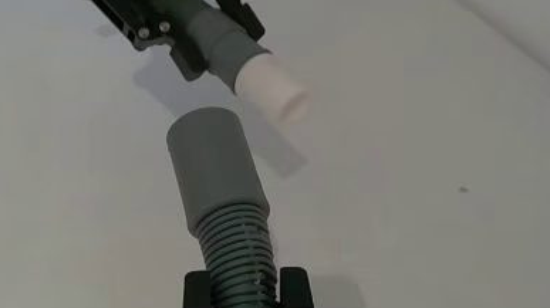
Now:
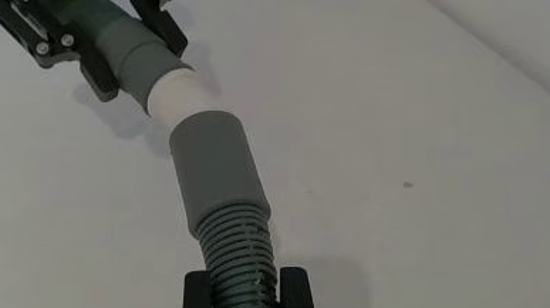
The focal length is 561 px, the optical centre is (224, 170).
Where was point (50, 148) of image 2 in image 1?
[116, 130]
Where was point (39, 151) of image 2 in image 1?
[105, 132]
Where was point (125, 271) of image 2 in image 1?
[187, 245]
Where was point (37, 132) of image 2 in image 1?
[104, 115]
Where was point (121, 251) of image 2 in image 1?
[183, 227]
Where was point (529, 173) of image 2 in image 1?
out of view
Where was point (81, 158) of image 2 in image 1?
[145, 141]
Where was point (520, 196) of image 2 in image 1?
out of view
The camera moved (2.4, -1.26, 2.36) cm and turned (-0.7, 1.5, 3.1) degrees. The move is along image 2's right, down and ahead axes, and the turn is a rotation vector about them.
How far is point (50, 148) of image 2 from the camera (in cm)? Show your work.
Same point in image 1: (116, 130)
Lens distortion: small
Corrected for the turn = (116, 130) rotated by (0.7, -1.5, -3.1) degrees = (98, 129)
Shift in x = 98 - 50 = 48 px
Pixels from centre = 98 - 224 = -126 px
Depth = (focal length * move right - pixels from centre * move ahead) / shift = (561 * 2.4 - (-126) * 2.36) / 48 = (1346.4 - (-297.36)) / 48 = 1643.76 / 48 = 34.2 cm
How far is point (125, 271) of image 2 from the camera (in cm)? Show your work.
Same point in image 1: (187, 245)
Lens distortion: small
Corrected for the turn = (187, 245) rotated by (0.7, -1.5, -3.1) degrees = (176, 240)
Shift in x = 176 - 125 = 51 px
Pixels from centre = 176 - 224 = -48 px
Depth = (focal length * move right - pixels from centre * move ahead) / shift = (561 * 2.4 - (-48) * 2.36) / 51 = (1346.4 - (-113.28)) / 51 = 1459.68 / 51 = 28.6 cm
